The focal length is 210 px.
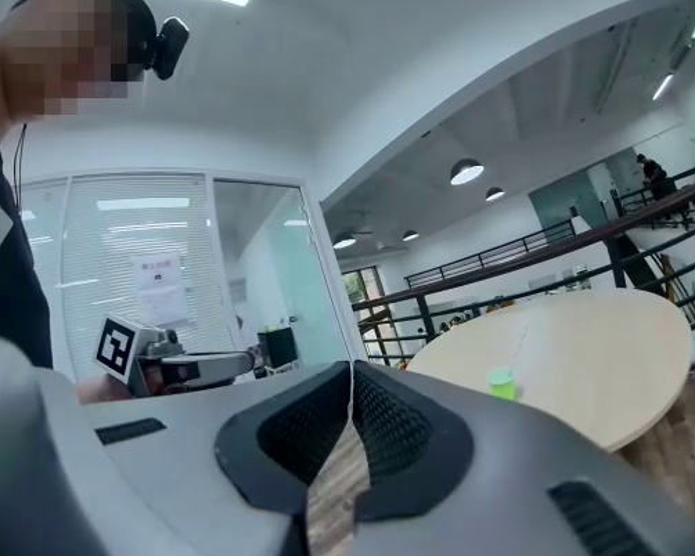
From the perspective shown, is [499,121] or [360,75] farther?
[499,121]

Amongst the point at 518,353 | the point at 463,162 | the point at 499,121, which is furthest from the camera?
the point at 499,121

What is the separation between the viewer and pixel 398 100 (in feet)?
4.48

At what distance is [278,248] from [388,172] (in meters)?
3.50

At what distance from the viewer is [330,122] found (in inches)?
78.32

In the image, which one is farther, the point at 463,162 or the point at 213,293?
the point at 463,162

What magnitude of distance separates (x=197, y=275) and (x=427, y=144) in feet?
15.70

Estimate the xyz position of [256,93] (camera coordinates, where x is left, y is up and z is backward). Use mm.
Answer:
(1100, 2141, -1804)

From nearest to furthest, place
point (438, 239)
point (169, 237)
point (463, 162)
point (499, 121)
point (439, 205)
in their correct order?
1. point (169, 237)
2. point (463, 162)
3. point (499, 121)
4. point (439, 205)
5. point (438, 239)

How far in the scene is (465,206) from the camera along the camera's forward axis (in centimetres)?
606.6

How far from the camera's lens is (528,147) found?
4.11 metres

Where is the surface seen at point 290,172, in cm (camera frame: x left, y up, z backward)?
(62.2, 111.6, -201.2)

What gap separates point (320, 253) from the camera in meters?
2.07

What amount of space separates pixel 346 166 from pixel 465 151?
455.6 centimetres

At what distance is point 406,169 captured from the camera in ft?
15.25

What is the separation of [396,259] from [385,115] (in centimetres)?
706.4

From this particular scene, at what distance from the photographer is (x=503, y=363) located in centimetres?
57.8

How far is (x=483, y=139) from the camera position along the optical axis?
3.98 m

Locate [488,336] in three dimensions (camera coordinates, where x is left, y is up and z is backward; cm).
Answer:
(-61.6, -27.3, -81.2)

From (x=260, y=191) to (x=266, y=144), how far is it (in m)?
0.59

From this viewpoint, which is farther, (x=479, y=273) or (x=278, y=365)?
(x=278, y=365)

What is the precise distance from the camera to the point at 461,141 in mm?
3995

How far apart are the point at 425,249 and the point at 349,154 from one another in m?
6.47
